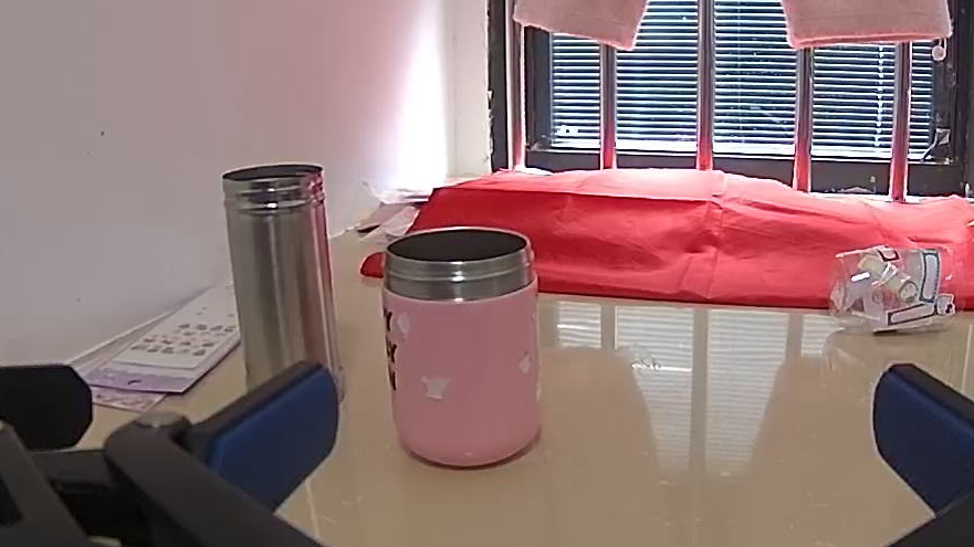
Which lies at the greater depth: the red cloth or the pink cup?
The red cloth.
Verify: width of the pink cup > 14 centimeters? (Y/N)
N.
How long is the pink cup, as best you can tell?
13.2 centimeters.
